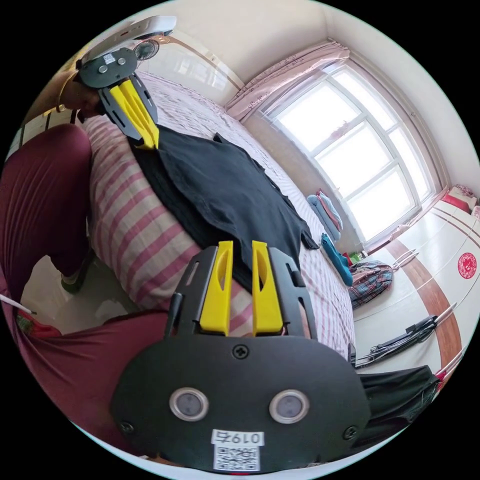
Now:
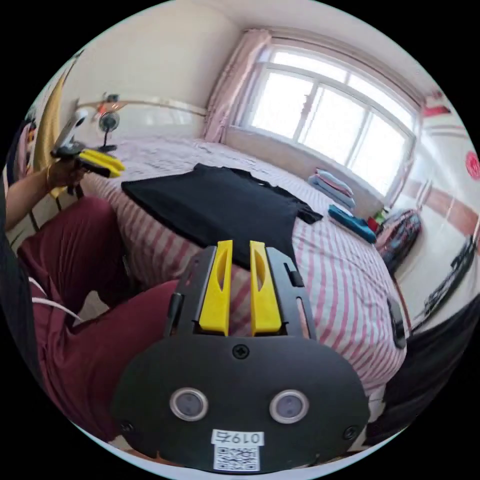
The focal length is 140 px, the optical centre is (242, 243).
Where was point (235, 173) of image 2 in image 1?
[251, 163]
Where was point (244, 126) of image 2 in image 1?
[272, 118]
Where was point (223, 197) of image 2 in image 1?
[239, 190]
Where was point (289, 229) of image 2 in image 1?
[295, 258]
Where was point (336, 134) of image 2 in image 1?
[352, 168]
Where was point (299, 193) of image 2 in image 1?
[300, 208]
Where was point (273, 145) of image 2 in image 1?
[290, 149]
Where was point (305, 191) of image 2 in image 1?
[304, 209]
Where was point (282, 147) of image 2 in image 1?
[297, 155]
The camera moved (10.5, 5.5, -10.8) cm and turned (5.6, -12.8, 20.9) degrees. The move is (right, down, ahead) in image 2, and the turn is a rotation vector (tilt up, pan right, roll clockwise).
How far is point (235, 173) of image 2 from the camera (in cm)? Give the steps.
In image 1: (251, 163)
Lens distortion: too large to triangulate
Estimated depth ≈ 85.9 cm
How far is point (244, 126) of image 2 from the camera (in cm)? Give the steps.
In image 1: (272, 118)
Lens distortion: too large to triangulate
Estimated depth ≈ 207.1 cm
